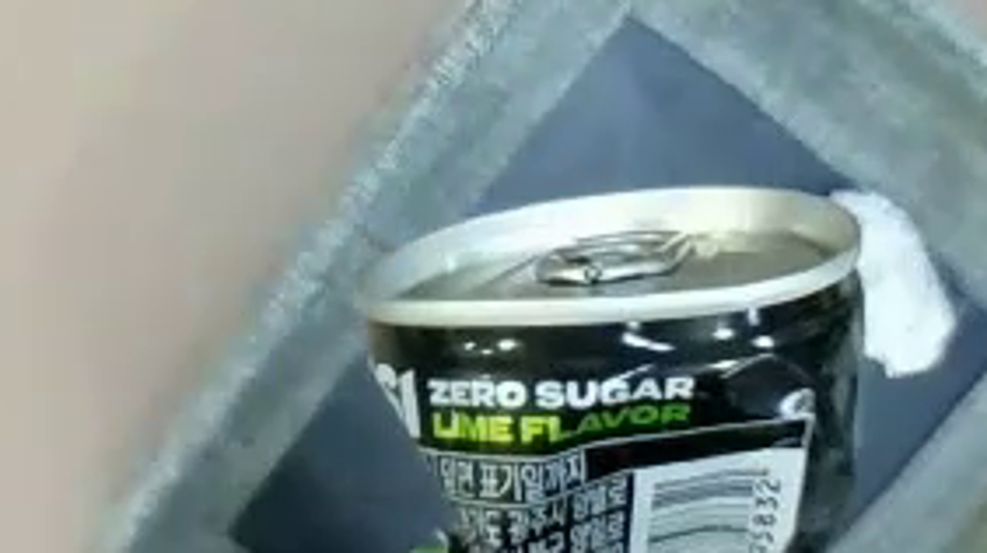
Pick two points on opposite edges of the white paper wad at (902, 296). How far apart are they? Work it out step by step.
Actual span ≈ 5.5 cm
Opposite edges: (880, 195), (920, 373)
Span in pixels = √((920 − 880)² + (373 − 195)²) = 182 px
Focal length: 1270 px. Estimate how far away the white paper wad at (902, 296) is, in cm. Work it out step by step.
Depth = focal length × actual span ÷ span in pixels = 1270 × 5.5 ÷ 182 = 38.4 cm
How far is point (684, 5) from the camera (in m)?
0.35
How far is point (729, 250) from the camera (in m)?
0.12
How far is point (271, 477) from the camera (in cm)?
38.3
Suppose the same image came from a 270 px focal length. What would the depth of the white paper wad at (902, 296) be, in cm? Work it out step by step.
Depth = focal length × actual span ÷ span in pixels = 270 × 5.5 ÷ 182 = 8.2 cm
